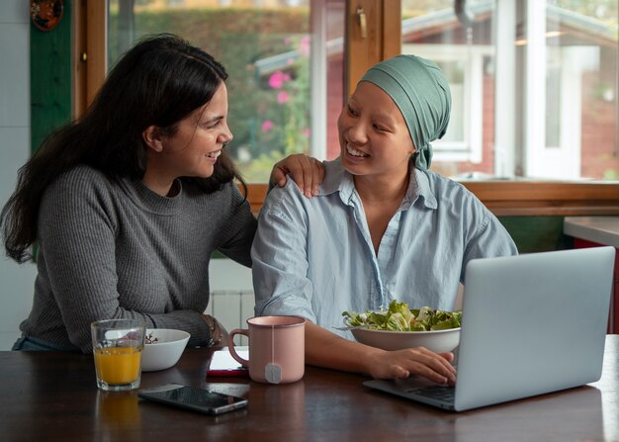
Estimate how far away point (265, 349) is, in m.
2.188
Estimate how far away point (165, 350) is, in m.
2.258
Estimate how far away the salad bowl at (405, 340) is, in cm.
226.6
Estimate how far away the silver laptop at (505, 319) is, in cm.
210.5
